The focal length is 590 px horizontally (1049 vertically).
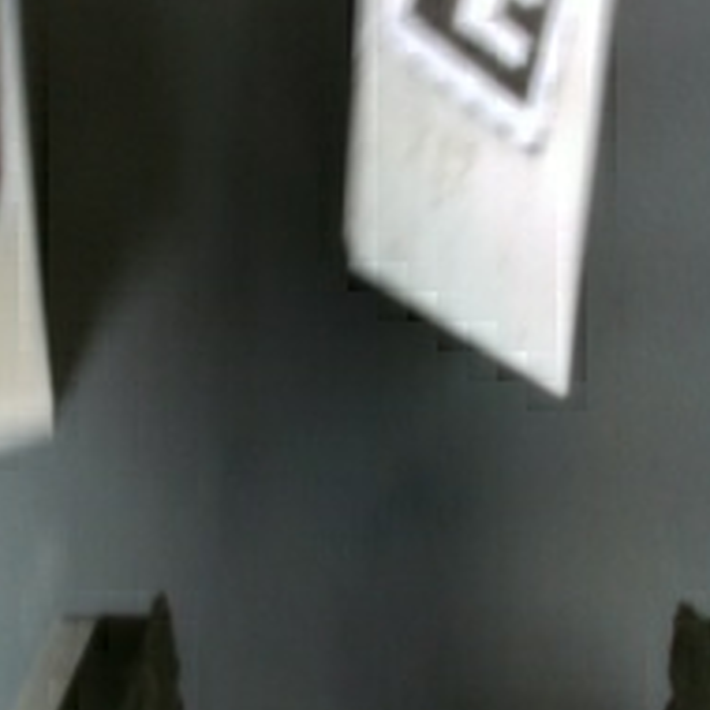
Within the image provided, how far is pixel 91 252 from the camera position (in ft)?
0.386

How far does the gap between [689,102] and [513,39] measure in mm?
61

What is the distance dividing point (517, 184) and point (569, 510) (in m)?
0.059

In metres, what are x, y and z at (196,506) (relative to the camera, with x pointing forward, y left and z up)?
(0.124, 0.033, -0.018)

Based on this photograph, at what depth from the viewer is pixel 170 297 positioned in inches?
4.71

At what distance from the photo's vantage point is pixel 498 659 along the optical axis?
13.1cm

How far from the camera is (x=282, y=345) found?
0.122m

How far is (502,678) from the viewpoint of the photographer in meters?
0.132

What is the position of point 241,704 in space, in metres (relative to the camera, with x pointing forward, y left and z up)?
(0.129, 0.024, -0.042)

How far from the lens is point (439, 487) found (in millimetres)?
127

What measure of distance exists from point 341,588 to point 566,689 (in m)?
0.053

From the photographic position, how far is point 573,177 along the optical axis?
0.283 feet

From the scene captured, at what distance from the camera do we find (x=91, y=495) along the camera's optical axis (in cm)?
12.3

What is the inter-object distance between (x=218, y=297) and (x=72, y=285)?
0.028 m

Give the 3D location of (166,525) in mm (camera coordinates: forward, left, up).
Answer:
(124, 39, -20)

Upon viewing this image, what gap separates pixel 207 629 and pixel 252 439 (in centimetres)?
2.5

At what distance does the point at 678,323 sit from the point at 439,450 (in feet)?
0.180

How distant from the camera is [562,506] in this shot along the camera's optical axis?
129 millimetres
